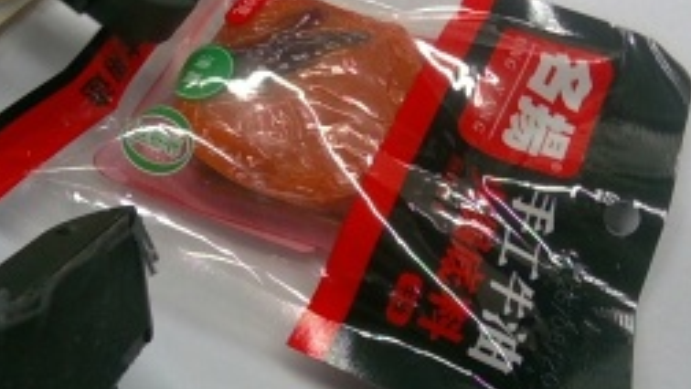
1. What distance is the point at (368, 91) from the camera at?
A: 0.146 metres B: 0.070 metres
A
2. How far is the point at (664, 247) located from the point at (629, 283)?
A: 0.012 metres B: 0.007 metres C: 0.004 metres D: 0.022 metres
D
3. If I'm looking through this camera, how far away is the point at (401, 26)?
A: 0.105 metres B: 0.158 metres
B
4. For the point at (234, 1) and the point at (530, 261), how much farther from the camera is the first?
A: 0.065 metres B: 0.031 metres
B
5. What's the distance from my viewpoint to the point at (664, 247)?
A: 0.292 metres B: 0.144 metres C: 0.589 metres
B
